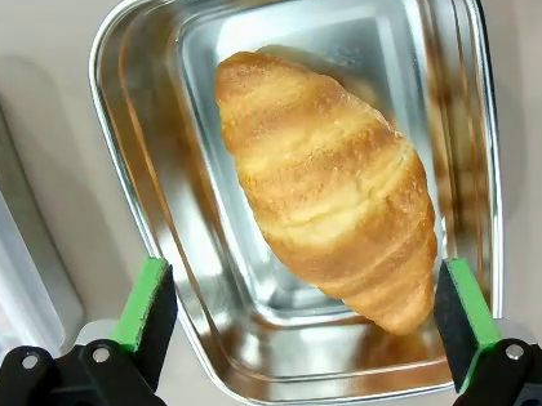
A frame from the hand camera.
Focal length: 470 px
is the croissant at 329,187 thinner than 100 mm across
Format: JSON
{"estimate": true}

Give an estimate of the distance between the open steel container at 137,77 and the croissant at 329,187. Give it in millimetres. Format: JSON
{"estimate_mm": 80}

